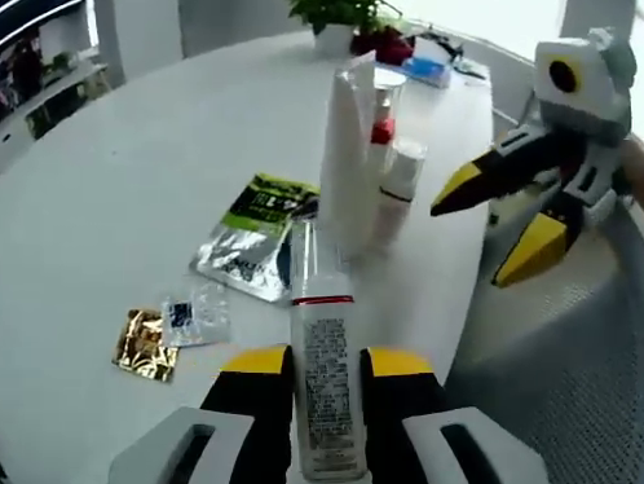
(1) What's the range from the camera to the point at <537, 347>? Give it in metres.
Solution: 0.197 m or so.
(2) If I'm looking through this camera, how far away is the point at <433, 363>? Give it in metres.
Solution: Around 0.204 m.
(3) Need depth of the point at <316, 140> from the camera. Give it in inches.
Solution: I'd estimate 16.0 in.
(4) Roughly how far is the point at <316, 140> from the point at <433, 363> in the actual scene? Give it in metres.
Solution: roughly 0.347 m
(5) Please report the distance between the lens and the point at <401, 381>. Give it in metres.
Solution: About 0.079 m from the camera.
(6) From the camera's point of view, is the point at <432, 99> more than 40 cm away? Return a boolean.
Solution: true
